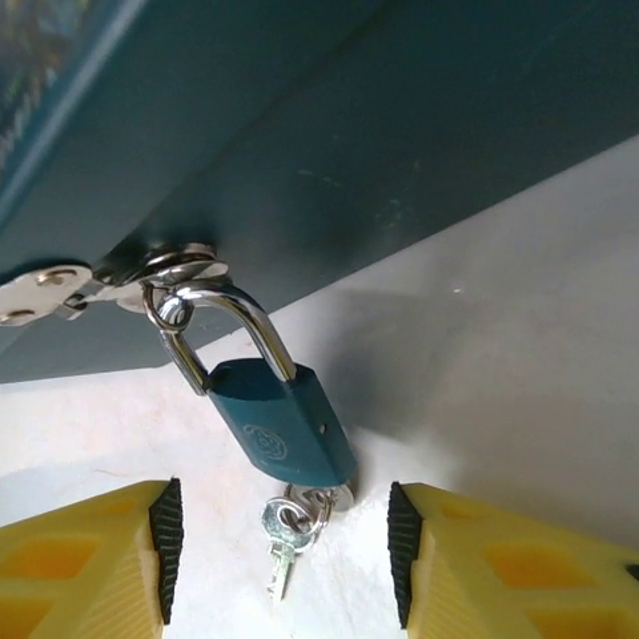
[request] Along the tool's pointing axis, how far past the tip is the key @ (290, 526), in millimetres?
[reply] 17 mm.
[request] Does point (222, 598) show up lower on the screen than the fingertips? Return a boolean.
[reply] True.
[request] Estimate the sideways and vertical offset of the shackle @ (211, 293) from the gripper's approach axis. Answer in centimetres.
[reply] 1.2 cm left, 3.8 cm up.
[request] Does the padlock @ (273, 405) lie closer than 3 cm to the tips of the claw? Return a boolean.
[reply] True
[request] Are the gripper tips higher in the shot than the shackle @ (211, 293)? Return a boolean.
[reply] False.
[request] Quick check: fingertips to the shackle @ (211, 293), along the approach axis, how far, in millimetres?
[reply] 9 mm.
